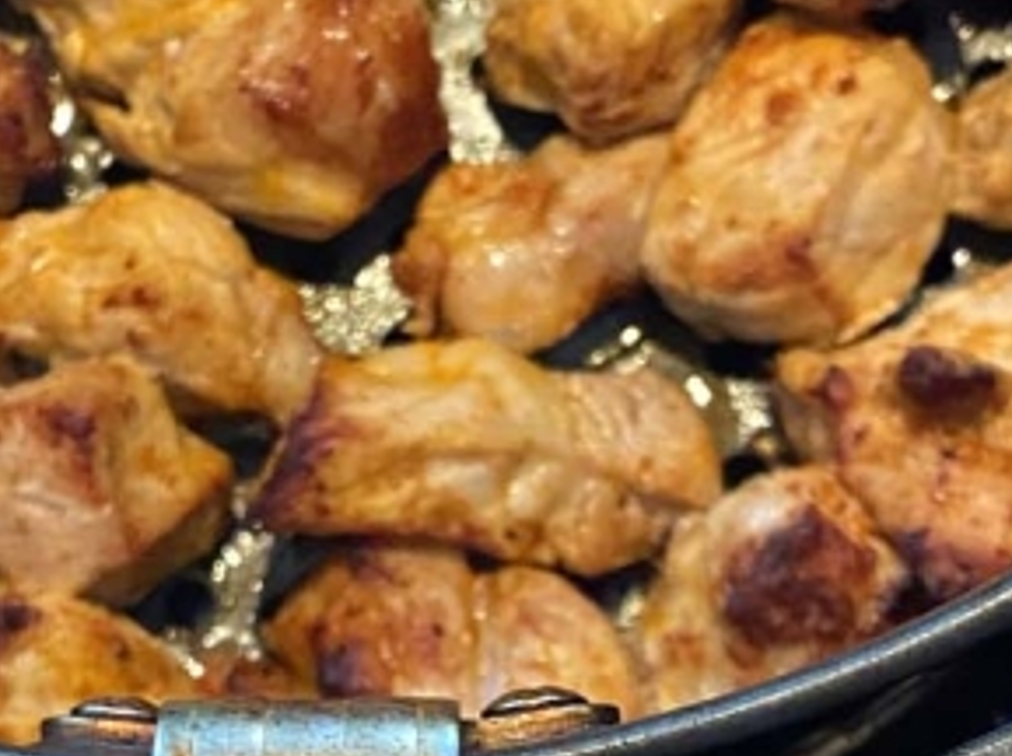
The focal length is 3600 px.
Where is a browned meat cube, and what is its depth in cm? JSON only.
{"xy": [491, 456], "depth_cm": 34.7}
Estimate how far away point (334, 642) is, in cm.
34.7
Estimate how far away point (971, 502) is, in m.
0.34
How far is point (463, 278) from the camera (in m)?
0.36
